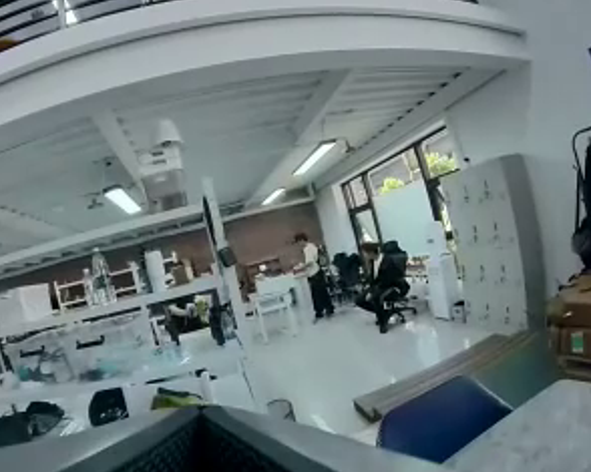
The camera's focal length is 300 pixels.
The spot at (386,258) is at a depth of 4.42 m.
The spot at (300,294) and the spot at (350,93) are 3.59 m apart.
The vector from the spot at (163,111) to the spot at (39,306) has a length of 1.81 m.
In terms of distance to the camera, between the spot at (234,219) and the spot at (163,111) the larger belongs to the spot at (234,219).
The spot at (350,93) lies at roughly 3.11 m from the camera.
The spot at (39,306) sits 1.33 m from the camera.
